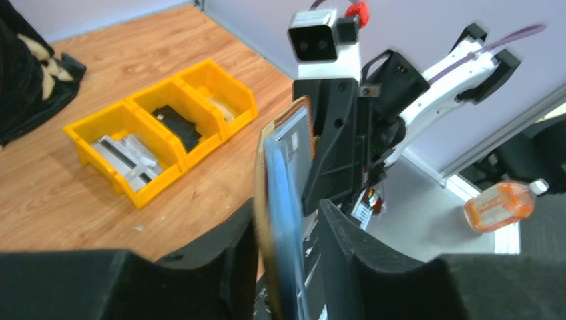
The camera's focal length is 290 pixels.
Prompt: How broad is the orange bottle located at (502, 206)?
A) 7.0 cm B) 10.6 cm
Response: B

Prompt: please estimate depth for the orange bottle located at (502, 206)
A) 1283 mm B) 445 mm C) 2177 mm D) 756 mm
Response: D

